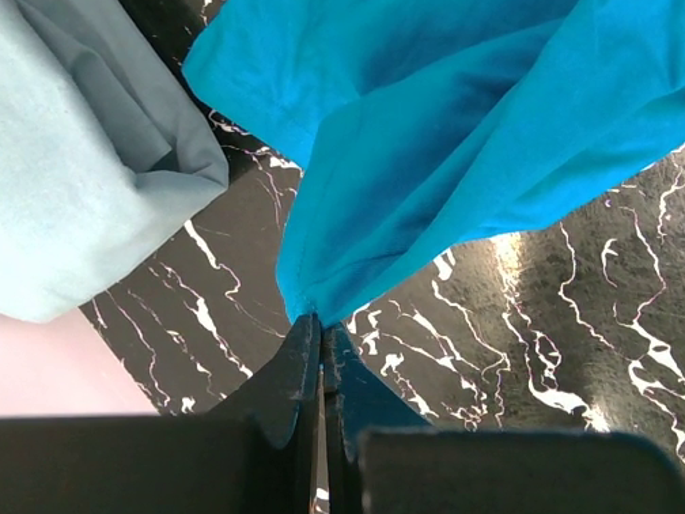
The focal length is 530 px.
Prompt: Judge whether the spot at pixel [631, 380] lies more than 0.1 metres away from the camera. (yes/no)
Response: Yes

Prompt: Estimate the camera's range to the spot at pixel [669, 242]. Reply in plain English.
Response: The spot at pixel [669, 242] has a depth from the camera of 0.256 metres.

Prompt: Please compare the spot at pixel [343, 310] and the spot at pixel [616, 335] and say which is nearer to the camera. Reply in plain English.
Response: Comparing how far the spot at pixel [343, 310] and the spot at pixel [616, 335] are from the camera, the nearer is the spot at pixel [343, 310].

Prompt: Estimate the distance from the camera to the spot at pixel [287, 83]. Reply in plain English.
Response: Along the camera's viewing axis, the spot at pixel [287, 83] is 0.267 metres out.

Prompt: What distance separates the spot at pixel [11, 238] from the camera? Reply in plain English.
Response: The range from the camera to the spot at pixel [11, 238] is 0.300 metres.

Prompt: Taking 0.39 metres as the threshold, is the spot at pixel [174, 118] beyond it from the camera? (yes/no)
Response: No

Prompt: Let me check the distance from the spot at pixel [616, 335] to the spot at pixel [343, 310]. Reply in plain English.
Response: The distance from the spot at pixel [616, 335] to the spot at pixel [343, 310] is 0.205 metres.

Prompt: Estimate the true distance between the spot at pixel [11, 238] and the spot at pixel [287, 83]. Reply in plain English.
Response: The Euclidean distance from the spot at pixel [11, 238] to the spot at pixel [287, 83] measures 0.184 metres.

